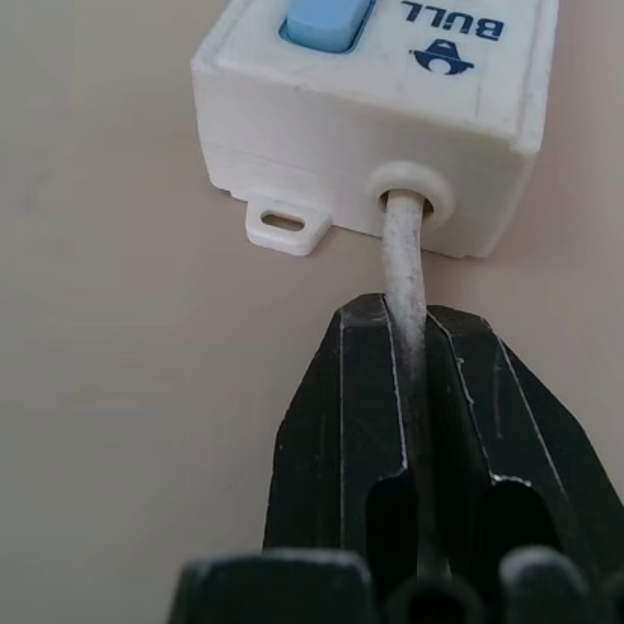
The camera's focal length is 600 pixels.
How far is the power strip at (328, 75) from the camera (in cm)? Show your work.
True size: about 6.4 cm
Edges: (192, 74), (549, 78)
Size in the image = sqrt((549 - 192)^2 + (78 - 74)^2) = 357 px
Depth = focal length * true size / size in the image = 600 * 6.4 / 357 = 10.8 cm
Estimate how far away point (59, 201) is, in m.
0.13
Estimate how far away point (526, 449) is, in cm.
6.3
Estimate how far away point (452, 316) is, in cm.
9.1
